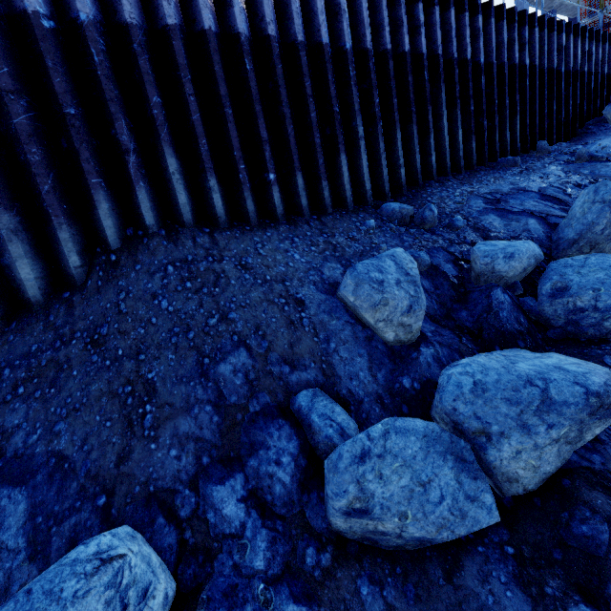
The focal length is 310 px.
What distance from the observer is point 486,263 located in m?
4.09

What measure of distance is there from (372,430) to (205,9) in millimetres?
5775

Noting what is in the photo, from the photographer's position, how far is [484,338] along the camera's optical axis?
3797 mm

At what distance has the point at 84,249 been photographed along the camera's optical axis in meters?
4.00

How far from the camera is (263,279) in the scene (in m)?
4.14

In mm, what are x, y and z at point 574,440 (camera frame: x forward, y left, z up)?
(2330, -2050, -1030)

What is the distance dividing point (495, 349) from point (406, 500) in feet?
7.55

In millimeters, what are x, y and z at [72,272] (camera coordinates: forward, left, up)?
(3904, 2983, 421)

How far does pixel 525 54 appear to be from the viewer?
8000mm

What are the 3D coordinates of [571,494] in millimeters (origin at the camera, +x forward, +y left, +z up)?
(2334, -2031, -1441)

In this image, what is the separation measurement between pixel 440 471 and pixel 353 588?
1.08m

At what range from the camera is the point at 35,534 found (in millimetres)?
2510

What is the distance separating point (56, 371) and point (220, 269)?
2.12 meters

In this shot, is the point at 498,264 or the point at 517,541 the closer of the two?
the point at 517,541

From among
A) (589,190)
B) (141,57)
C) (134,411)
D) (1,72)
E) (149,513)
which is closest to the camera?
(149,513)

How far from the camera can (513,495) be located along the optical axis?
2.39 metres

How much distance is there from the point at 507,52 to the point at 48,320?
37.3 ft

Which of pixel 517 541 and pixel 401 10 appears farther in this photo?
pixel 401 10

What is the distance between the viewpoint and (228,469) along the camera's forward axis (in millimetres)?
2779

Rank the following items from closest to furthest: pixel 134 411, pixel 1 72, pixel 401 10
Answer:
pixel 134 411, pixel 1 72, pixel 401 10

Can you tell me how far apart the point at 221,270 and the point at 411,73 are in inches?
235

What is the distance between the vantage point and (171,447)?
9.45 feet

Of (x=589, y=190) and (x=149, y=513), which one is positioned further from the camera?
(x=589, y=190)
